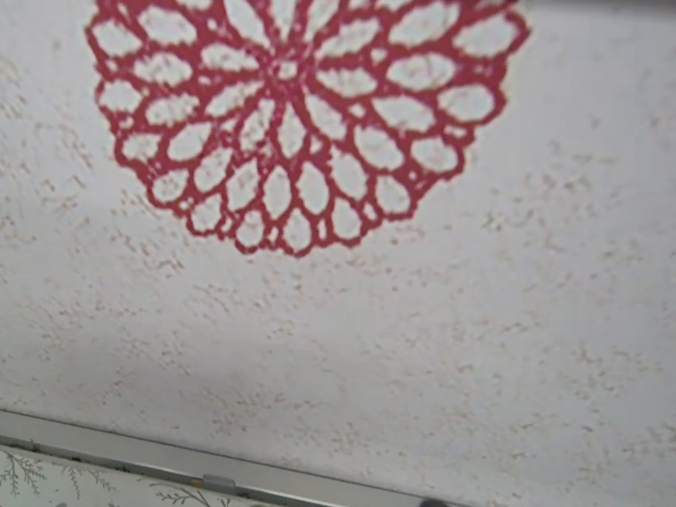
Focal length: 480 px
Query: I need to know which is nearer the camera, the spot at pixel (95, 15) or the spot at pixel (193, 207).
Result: the spot at pixel (95, 15)
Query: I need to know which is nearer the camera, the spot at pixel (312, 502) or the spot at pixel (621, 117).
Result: the spot at pixel (621, 117)
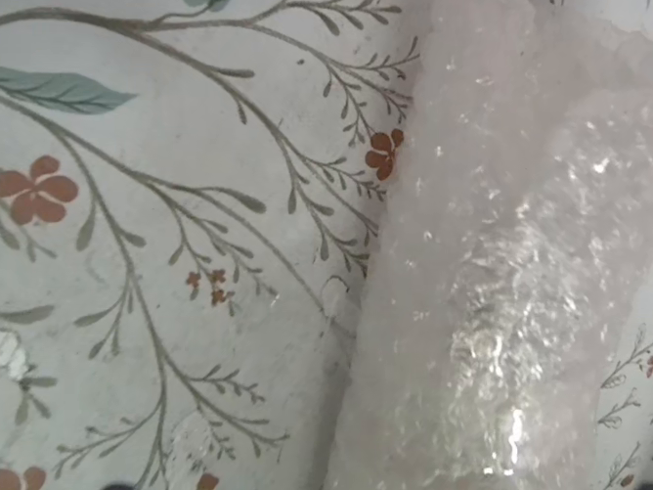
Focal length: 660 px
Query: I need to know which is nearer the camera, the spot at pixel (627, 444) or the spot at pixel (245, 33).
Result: the spot at pixel (245, 33)
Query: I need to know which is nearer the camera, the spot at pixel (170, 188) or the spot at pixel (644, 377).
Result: the spot at pixel (170, 188)
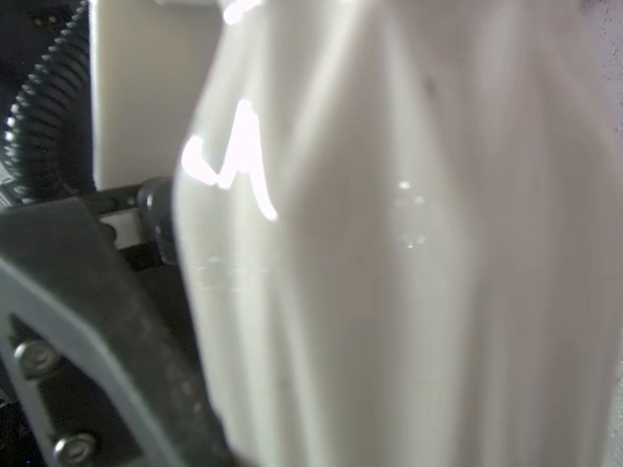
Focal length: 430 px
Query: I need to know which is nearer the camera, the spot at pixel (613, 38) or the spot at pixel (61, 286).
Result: the spot at pixel (61, 286)
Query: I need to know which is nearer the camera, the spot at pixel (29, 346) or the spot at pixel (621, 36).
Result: the spot at pixel (29, 346)
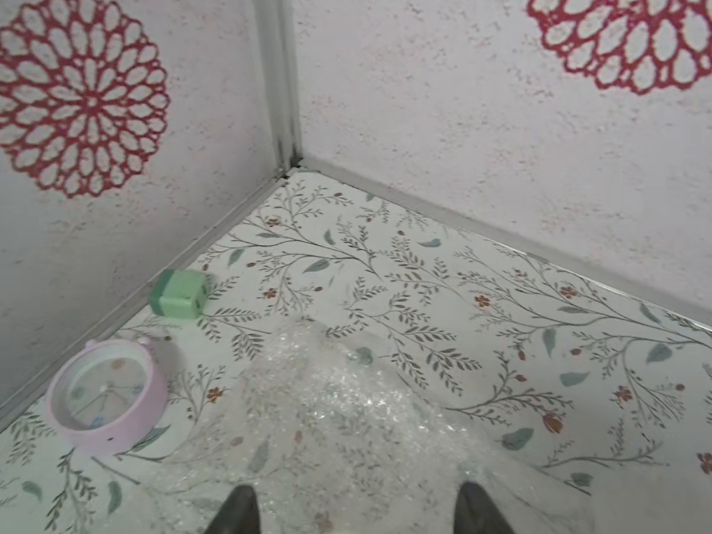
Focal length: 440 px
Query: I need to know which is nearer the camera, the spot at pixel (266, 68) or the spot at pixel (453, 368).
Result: the spot at pixel (453, 368)
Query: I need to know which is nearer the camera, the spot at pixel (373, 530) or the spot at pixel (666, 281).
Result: the spot at pixel (373, 530)
